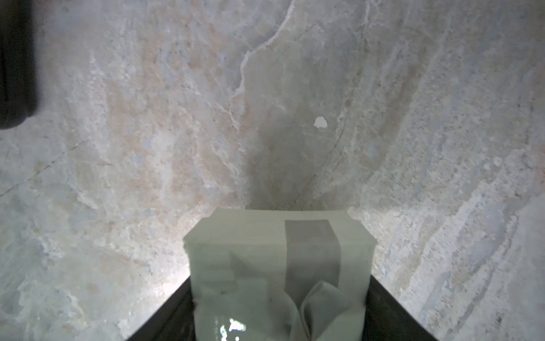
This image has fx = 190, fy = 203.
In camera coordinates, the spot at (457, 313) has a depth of 14 cm.
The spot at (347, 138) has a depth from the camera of 13 cm.
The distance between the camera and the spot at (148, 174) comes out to 13 cm.
